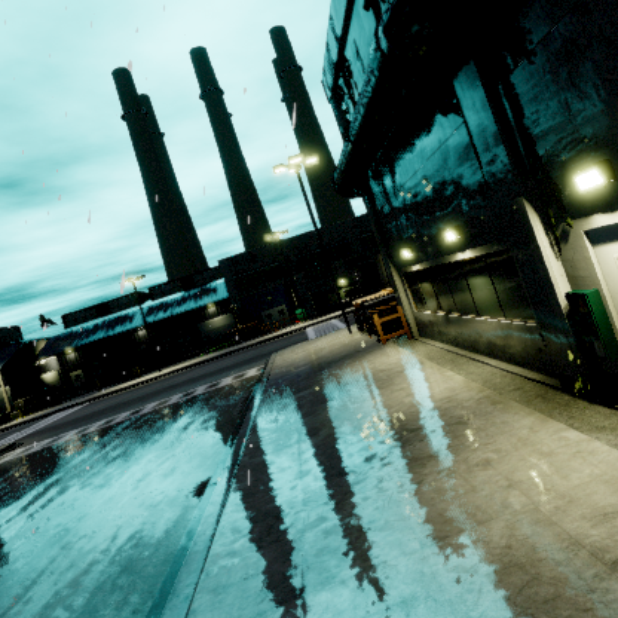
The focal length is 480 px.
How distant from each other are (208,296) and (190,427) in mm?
45573

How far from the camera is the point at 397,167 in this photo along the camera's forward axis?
1343cm

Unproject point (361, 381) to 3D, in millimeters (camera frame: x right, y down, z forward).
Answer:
(1520, 1922, 13569)

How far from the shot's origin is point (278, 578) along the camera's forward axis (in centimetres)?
548

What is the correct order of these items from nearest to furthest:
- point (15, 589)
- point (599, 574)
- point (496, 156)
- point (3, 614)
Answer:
point (599, 574), point (496, 156), point (3, 614), point (15, 589)

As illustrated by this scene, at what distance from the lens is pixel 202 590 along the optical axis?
5825 millimetres

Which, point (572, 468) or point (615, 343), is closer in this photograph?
point (572, 468)

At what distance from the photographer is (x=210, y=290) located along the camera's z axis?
63.3 meters

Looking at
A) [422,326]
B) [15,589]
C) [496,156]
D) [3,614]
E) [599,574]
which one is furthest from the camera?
[422,326]

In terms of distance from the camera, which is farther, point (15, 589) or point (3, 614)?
point (15, 589)

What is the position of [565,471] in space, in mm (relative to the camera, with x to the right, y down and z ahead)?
(2879, 1779, 5397)

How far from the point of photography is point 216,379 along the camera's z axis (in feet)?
94.4

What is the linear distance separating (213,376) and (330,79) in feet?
65.9

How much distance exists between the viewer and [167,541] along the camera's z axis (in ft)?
27.1

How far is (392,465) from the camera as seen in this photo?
7239 millimetres

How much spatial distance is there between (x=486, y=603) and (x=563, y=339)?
464cm

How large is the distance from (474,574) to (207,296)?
5913 centimetres

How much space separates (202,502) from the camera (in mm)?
9179

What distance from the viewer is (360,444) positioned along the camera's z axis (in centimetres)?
859

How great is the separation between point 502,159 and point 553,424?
4.00 metres

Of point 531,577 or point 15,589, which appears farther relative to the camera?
point 15,589

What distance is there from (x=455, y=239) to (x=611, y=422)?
5602mm

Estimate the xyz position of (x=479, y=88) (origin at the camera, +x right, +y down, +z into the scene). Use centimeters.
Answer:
(272, -353, 706)
